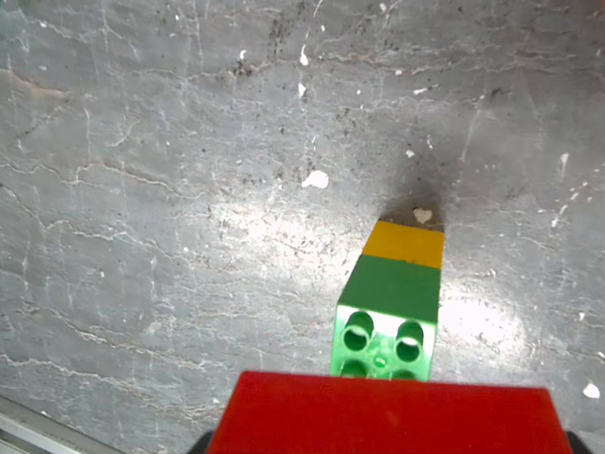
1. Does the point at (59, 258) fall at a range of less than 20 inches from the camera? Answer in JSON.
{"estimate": true}
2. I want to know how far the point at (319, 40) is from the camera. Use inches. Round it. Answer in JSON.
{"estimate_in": 8}
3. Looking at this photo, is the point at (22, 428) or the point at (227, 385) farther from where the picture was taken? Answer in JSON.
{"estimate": "point at (22, 428)"}
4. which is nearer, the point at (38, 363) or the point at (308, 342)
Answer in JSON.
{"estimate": "point at (308, 342)"}
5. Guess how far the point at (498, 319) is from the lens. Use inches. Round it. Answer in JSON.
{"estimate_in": 8}
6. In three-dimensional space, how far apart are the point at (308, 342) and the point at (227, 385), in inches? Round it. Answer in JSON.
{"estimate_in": 2}
